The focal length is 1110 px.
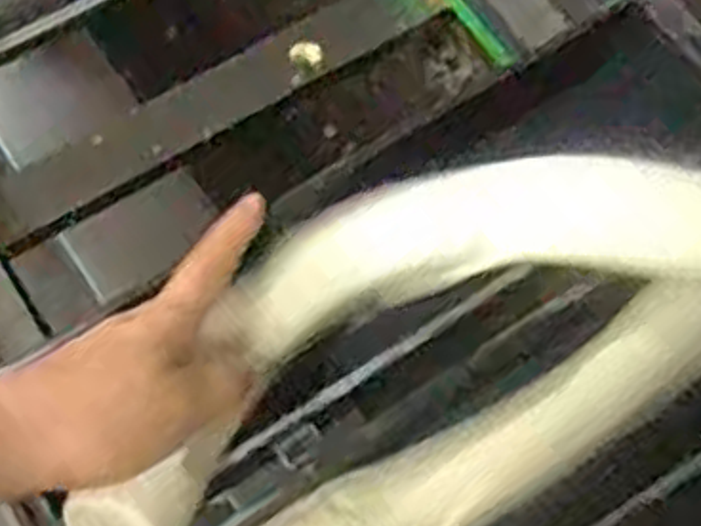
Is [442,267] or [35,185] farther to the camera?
[35,185]

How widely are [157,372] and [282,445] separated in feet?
0.282

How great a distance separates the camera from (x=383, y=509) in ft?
1.557

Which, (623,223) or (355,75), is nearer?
(623,223)

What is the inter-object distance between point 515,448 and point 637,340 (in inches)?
2.88

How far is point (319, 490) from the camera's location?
0.478m

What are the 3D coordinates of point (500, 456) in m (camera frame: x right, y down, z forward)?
(0.065, 0.085, 0.491)

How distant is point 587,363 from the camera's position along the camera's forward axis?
1.659 feet

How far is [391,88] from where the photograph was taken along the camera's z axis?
0.696 meters

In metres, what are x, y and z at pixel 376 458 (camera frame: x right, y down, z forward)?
(0.012, 0.088, 0.498)

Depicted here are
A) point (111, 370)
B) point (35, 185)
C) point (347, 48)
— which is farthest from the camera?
point (347, 48)

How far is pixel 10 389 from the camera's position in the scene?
39.2 cm

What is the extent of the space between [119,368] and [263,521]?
0.345ft

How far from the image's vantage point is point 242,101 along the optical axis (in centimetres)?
65.0

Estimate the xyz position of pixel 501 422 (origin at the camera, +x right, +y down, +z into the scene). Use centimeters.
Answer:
(6.7, 7.1, 50.0)

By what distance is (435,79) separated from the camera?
70.0cm

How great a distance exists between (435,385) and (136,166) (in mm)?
234

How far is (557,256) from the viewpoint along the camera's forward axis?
0.497m

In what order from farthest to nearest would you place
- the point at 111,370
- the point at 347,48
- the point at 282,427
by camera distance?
the point at 347,48 > the point at 282,427 > the point at 111,370

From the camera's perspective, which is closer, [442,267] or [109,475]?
[109,475]

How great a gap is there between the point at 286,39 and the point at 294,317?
226mm

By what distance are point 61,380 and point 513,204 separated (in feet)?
0.696

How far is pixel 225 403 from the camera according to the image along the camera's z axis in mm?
437
